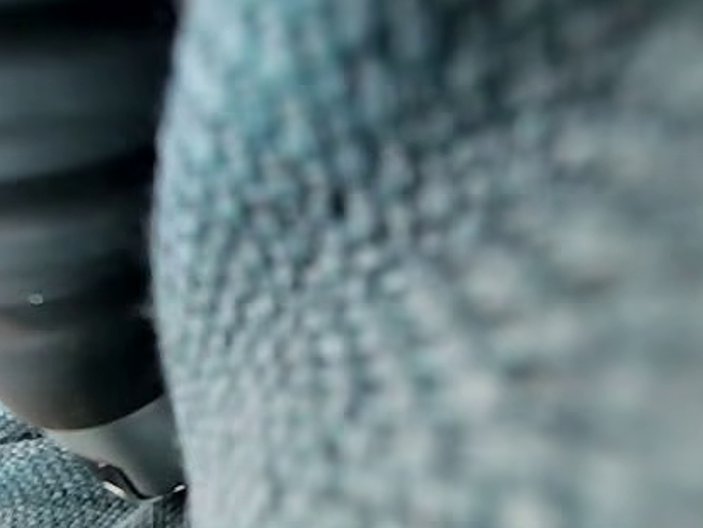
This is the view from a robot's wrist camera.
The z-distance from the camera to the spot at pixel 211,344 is 2.2 inches.
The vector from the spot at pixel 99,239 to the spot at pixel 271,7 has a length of 1.2 inches.
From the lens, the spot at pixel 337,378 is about 1.9 inches away.
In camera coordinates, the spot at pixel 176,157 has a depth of 2.0 inches.
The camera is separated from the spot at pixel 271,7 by 1.7 inches.
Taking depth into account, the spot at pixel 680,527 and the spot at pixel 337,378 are 1.1 inches apart.
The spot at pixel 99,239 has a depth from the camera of 2.2 inches.
